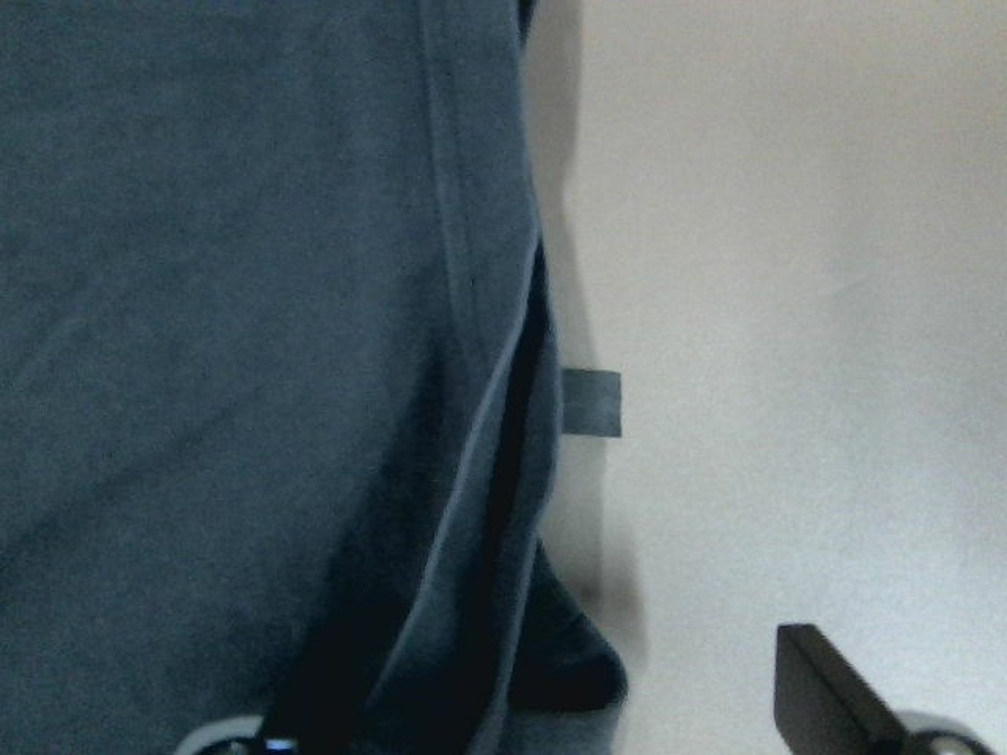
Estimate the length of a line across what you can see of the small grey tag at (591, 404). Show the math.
Actual size: about 1.6 cm
Edge pixels: (591, 370), (591, 434)
Size in the image = 434 - 370 = 64 px
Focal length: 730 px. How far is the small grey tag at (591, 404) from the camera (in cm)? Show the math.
Depth = focal length * actual size / size in the image = 730 * 1.6 / 64 = 18.2 cm
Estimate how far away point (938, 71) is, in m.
0.192
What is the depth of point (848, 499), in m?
0.176
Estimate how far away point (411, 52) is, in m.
0.179
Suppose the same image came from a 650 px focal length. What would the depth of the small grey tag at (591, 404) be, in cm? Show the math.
Depth = focal length * actual size / size in the image = 650 * 1.6 / 64 = 16.2 cm
